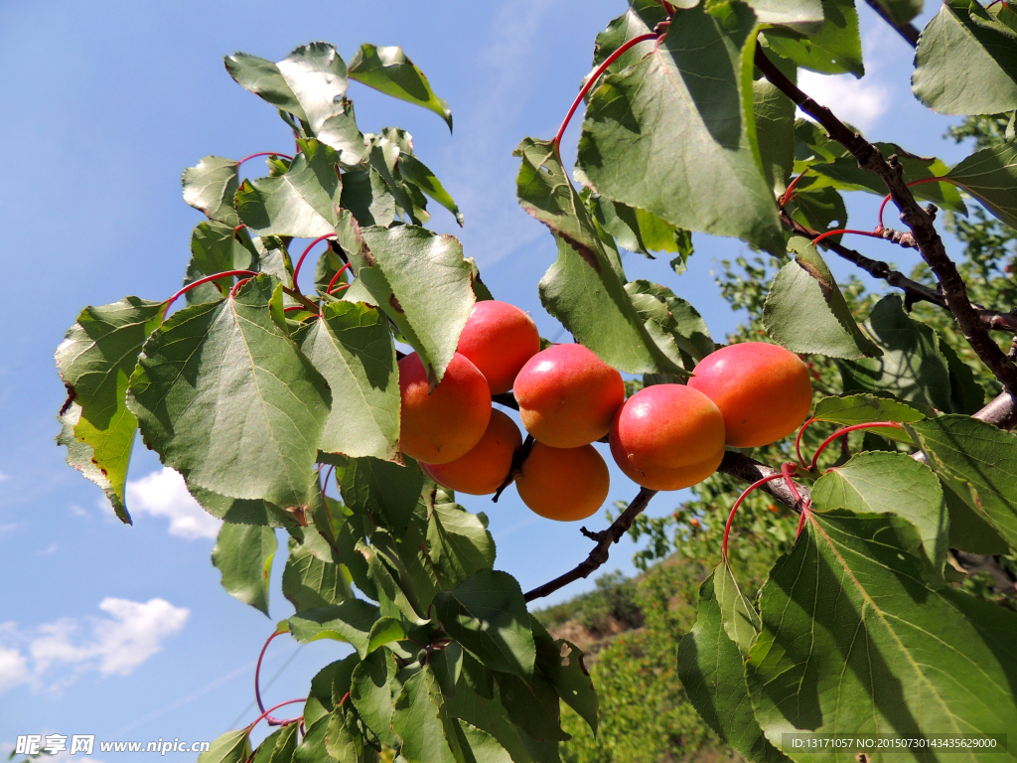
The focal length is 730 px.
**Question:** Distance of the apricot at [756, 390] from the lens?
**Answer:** about 30.3 centimeters

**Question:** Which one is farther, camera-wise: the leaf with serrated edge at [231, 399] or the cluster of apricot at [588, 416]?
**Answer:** the cluster of apricot

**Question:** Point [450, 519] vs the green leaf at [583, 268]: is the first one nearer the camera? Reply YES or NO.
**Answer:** NO

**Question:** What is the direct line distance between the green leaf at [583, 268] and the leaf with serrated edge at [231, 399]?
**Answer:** about 12.5 centimeters

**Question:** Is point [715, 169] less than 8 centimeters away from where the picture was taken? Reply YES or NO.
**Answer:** NO

